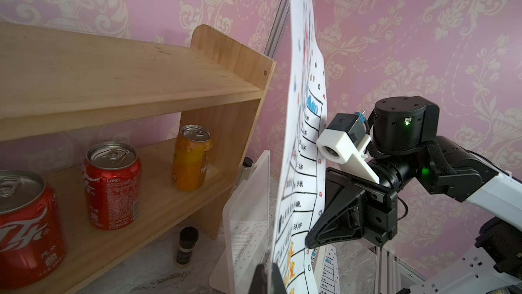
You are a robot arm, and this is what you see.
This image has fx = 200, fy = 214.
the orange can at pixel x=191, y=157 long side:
12.3 centimeters
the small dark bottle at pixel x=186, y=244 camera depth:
46.2 centimeters
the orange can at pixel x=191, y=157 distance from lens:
36.4 centimeters
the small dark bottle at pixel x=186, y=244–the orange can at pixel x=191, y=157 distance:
21.3 centimeters
